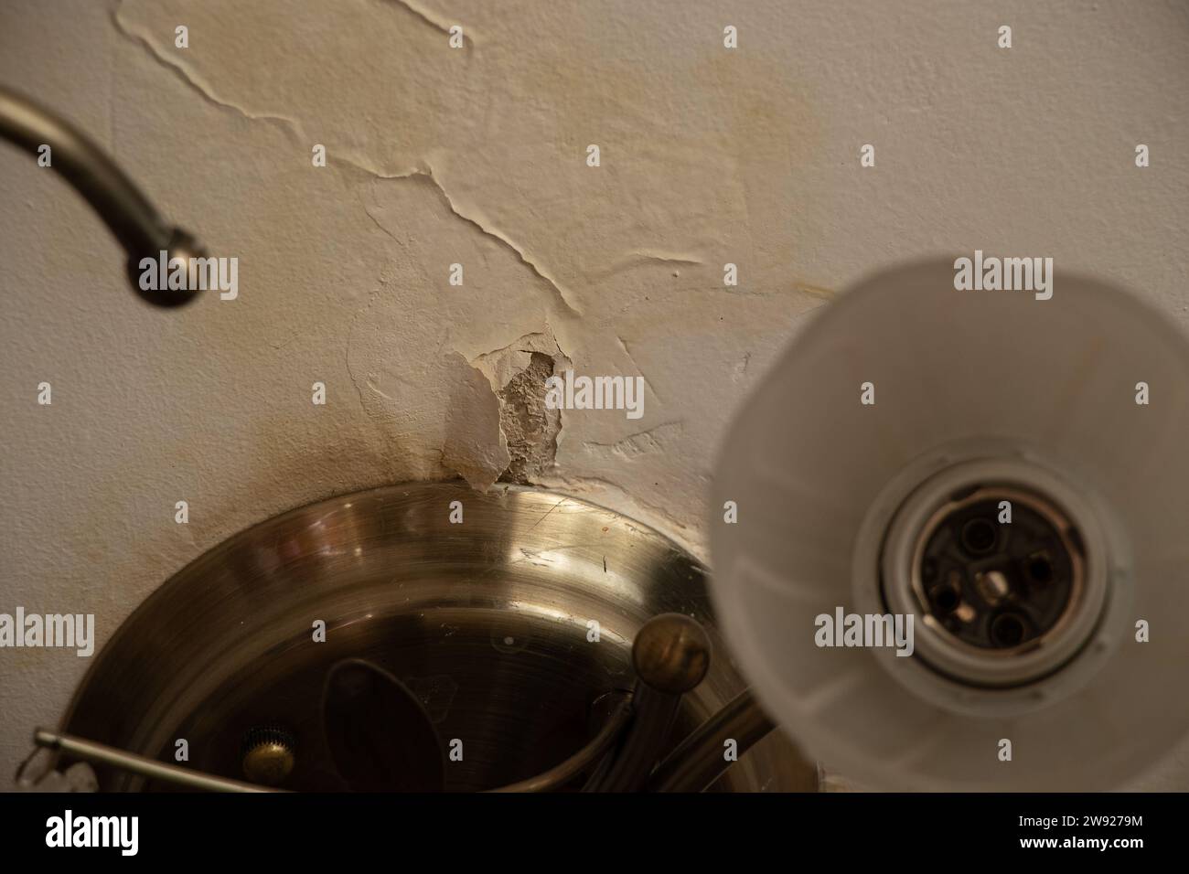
Query: Work out which of the spot at <1098, 688> and the spot at <828, 5> is closer to the camera.
A. the spot at <1098, 688>
B. the spot at <828, 5>
Result: A.
Query: Length of the straight line joining the spot at <1098, 688> and the brushed brass base at <414, 620>?
A. 5.5 inches
B. 2.0 inches
C. 1.2 inches
D. 3.3 inches
Result: A.
Query: Which of these two is further from the camera: the spot at <904, 339>, the brushed brass base?
A. the spot at <904, 339>
B. the brushed brass base
Result: B.
Query: What depth would a depth sensor at the camera report for the spot at <596, 687>?
A. 11.0 inches
B. 17.5 inches
C. 6.9 inches
Result: A.
Query: Checking: how far is the spot at <828, 5> from the spot at <596, 687>?
A. 3.1 inches
B. 5.9 inches
Result: B.
